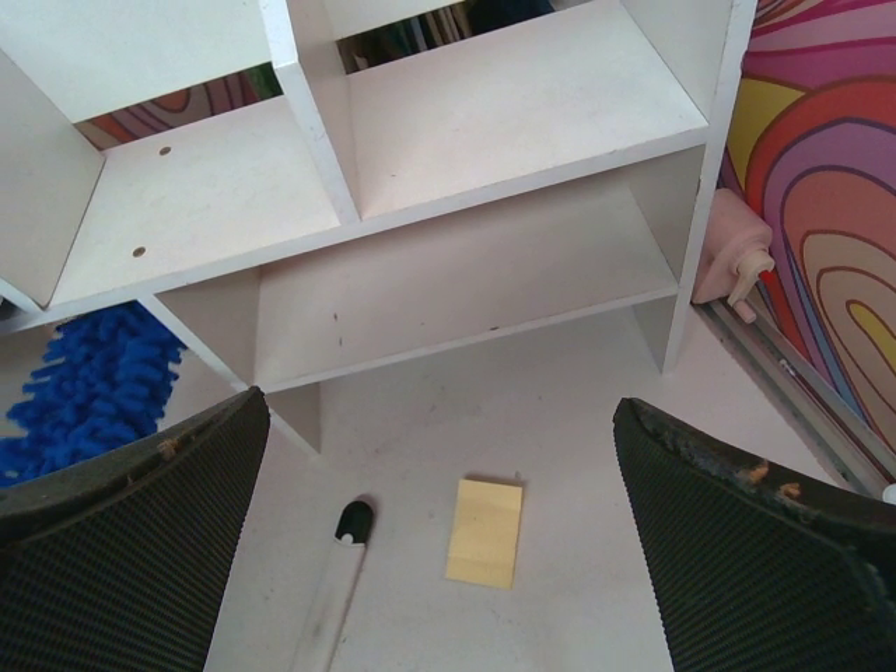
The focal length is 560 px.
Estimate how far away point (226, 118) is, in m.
0.379
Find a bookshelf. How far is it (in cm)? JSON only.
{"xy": [511, 178], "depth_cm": 28.2}
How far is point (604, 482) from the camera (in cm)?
43.4
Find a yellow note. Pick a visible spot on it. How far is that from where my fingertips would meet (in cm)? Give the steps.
Where the fingertips would meet: pixel (440, 406), depth ≈ 14.9 cm
Yellow note: pixel (486, 517), depth ≈ 43.5 cm
Forward = object depth - fingertip depth = 43.5 - 14.9 = 28.6 cm
Right of the fingertips ≈ 3.3 cm
Down from the fingertips ≈ 12.0 cm
Straight-line distance = √(forward² + right² + down²) = √(28.6² + 3.3² + 12.0²) = 31.2 cm
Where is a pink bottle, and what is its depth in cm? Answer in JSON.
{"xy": [735, 258], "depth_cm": 46.0}
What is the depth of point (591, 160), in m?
0.279
